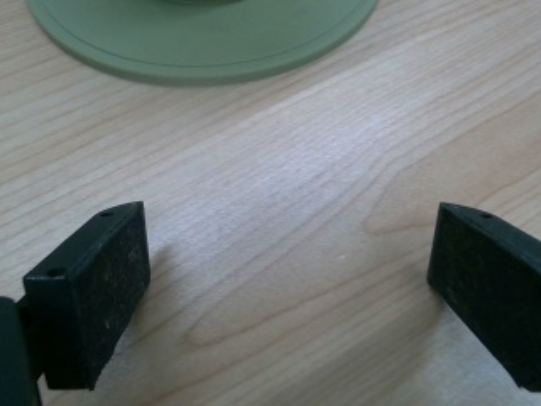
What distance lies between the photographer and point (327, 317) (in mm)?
98

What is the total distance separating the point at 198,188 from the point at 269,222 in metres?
0.025

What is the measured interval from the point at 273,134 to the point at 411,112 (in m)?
0.050

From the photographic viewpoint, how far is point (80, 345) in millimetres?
61

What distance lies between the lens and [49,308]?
5.9cm

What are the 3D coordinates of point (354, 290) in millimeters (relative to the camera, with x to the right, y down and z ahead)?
(23, 24, 102)

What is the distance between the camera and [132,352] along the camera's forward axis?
0.091m

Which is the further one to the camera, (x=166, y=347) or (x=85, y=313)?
(x=166, y=347)

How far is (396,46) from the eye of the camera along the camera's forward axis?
145 millimetres

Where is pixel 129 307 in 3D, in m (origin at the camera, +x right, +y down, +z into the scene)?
(-0.031, 0.023, 0.078)

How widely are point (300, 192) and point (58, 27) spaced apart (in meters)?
0.115

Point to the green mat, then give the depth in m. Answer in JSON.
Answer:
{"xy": [207, 43], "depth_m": 0.135}

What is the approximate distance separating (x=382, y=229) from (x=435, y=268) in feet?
0.058

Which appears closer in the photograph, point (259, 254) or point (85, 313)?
point (85, 313)

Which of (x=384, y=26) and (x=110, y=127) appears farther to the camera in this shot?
(x=384, y=26)

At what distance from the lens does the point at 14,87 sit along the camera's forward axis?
0.418 feet

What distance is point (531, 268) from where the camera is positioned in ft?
0.210

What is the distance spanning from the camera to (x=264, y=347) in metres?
0.094
